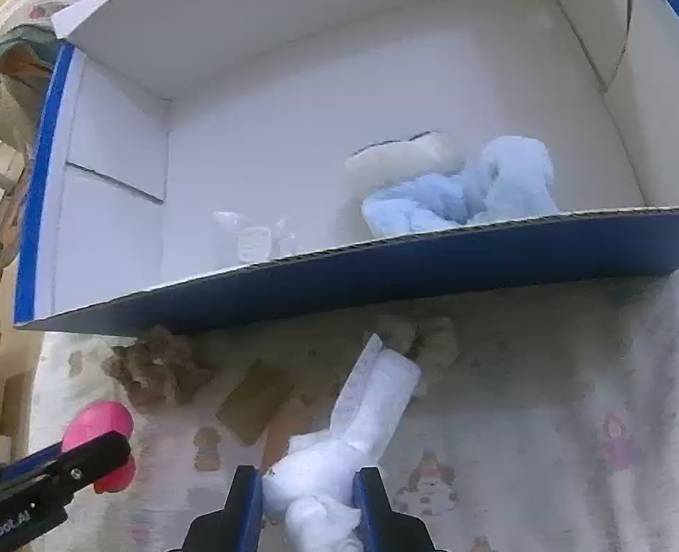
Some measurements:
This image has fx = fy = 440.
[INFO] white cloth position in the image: column 340, row 488
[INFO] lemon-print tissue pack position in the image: not in this picture
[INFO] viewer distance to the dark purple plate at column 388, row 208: dark purple plate not found
